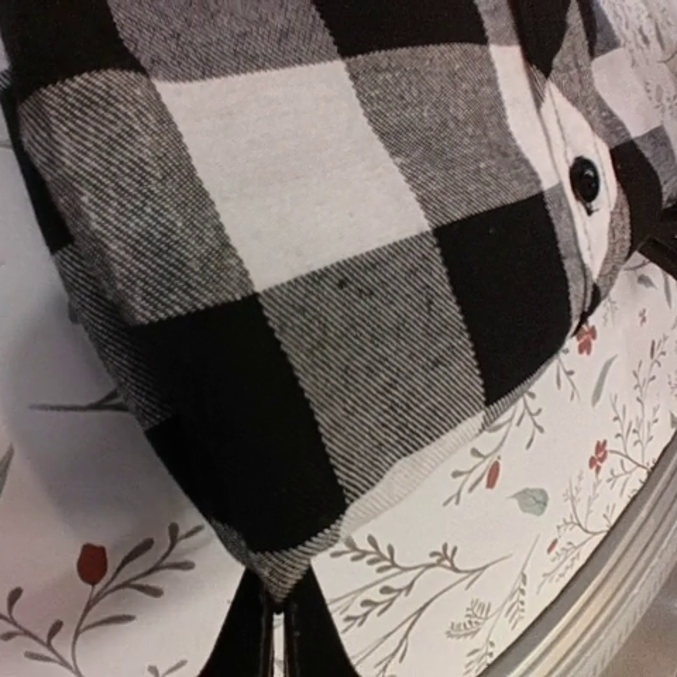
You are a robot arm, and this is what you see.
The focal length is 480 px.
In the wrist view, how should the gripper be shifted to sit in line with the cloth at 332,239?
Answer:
9 mm right and 67 mm up, then it's aligned.
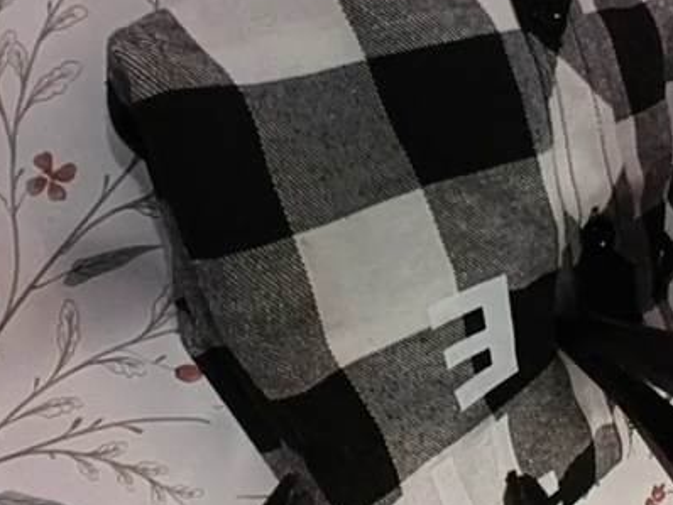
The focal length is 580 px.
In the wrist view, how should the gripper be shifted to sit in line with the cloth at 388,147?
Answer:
5 mm left and 41 mm up, then it's aligned.
